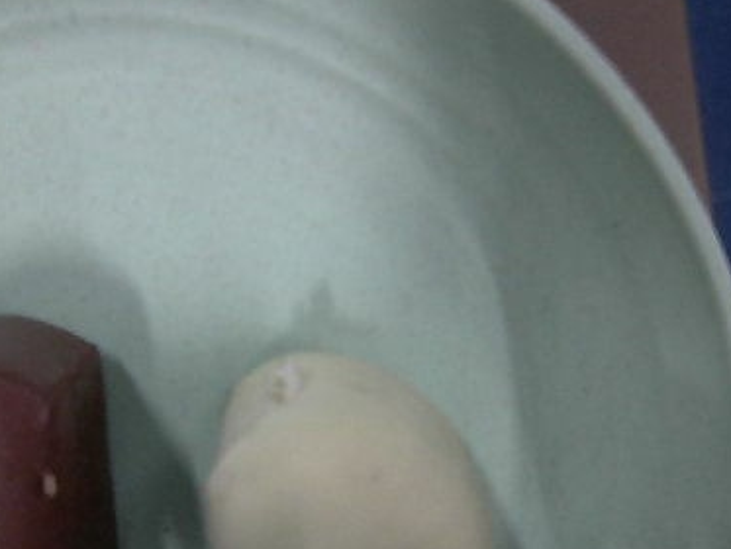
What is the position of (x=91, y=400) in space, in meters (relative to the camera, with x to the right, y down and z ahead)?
(-0.043, 0.020, 0.143)

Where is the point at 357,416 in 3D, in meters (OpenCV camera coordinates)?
(-0.001, 0.023, 0.144)

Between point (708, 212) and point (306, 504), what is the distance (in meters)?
0.084

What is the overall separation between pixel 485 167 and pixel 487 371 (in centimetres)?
3.5

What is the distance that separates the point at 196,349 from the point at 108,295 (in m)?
0.017

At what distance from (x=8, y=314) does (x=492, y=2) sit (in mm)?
91

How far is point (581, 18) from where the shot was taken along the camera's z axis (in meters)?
0.149

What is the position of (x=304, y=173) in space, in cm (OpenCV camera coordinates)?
(-1.0, -1.6, 14.8)

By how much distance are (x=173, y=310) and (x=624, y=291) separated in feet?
0.243

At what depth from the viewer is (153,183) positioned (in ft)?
0.487

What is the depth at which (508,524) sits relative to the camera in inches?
6.27

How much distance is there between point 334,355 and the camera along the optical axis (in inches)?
6.01

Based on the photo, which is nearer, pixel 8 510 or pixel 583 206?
pixel 8 510

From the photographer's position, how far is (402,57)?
14.1cm

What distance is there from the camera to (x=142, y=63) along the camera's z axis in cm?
14.4

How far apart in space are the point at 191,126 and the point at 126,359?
4.1cm

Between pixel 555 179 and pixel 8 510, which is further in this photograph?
pixel 555 179

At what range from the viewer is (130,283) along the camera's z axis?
0.151 m

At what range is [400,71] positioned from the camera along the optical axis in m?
0.142

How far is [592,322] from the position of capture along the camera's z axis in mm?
149
